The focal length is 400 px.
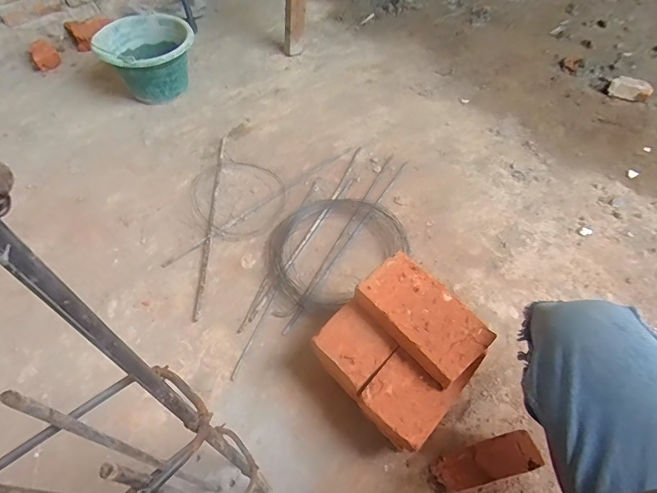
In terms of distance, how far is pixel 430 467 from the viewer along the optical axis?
0.648 meters

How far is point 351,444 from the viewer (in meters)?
0.670

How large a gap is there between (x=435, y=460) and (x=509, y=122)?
90.5 centimetres

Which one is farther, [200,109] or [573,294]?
[200,109]

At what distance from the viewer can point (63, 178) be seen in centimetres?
101.8

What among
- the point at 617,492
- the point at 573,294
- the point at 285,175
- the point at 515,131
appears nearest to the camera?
the point at 617,492

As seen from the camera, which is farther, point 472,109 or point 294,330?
point 472,109

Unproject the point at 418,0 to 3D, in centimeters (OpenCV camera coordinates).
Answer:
(33.8, -92.4, 150.1)

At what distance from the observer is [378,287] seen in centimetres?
61.0

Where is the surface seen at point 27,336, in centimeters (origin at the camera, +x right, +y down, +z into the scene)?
(-57.3, 17.2, 76.2)

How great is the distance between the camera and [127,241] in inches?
35.74

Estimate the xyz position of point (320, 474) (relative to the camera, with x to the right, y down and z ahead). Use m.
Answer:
(-0.014, 0.366, 0.643)

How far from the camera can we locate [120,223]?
0.935 meters

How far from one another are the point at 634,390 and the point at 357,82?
105.4cm

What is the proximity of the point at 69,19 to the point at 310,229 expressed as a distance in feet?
3.794

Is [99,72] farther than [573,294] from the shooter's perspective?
Yes

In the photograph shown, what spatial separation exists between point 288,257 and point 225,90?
25.75 inches

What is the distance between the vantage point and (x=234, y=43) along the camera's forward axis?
1.377 m

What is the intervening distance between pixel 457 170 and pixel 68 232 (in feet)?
3.162

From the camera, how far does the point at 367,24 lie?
1.397 metres

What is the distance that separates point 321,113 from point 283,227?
43.6 cm

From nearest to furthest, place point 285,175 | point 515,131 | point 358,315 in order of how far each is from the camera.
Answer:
point 358,315
point 285,175
point 515,131

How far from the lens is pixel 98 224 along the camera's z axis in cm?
94.1
